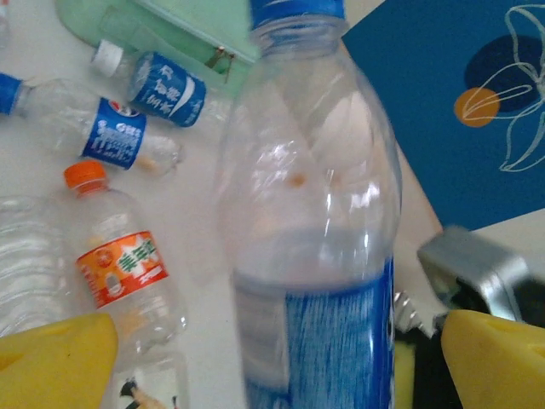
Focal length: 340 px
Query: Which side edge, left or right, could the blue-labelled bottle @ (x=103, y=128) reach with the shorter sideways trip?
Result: left
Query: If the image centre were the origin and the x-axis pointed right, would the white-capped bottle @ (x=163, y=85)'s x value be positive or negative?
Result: negative
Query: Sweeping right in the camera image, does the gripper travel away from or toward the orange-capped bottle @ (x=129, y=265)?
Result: away from
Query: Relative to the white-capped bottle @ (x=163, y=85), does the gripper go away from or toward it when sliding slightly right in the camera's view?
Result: away from
